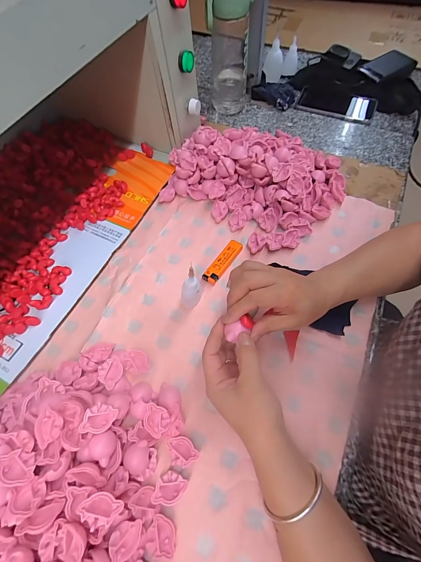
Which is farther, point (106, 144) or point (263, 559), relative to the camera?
point (106, 144)

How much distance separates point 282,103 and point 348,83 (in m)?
0.146

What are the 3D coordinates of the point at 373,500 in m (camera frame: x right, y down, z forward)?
(0.216, 0.290, 0.355)

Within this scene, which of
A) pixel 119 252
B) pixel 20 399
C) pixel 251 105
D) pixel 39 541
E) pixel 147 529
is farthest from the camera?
pixel 251 105

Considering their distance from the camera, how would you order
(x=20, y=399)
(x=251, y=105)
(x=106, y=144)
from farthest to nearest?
(x=251, y=105), (x=106, y=144), (x=20, y=399)

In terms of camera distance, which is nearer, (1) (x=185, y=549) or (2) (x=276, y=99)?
(1) (x=185, y=549)

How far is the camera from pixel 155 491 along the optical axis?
28.3cm

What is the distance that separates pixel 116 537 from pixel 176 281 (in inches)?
11.36

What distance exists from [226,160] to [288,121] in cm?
23.8

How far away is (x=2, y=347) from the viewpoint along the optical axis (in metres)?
0.359

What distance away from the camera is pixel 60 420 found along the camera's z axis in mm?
274

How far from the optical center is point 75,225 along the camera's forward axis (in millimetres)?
440

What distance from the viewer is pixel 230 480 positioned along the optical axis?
294 millimetres

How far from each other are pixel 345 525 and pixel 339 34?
3.358 ft

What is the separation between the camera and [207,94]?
61.6 cm

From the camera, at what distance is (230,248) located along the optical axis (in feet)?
1.358

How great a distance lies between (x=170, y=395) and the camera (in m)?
0.331

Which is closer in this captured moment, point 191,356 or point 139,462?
point 139,462

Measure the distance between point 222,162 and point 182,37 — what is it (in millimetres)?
180

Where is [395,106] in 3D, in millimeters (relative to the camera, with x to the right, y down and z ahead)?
(379, -358, 540)

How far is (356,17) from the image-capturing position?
0.684 m

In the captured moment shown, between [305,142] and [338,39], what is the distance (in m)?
0.450

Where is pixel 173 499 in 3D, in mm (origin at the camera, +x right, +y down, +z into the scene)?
(-39, 227, 280)
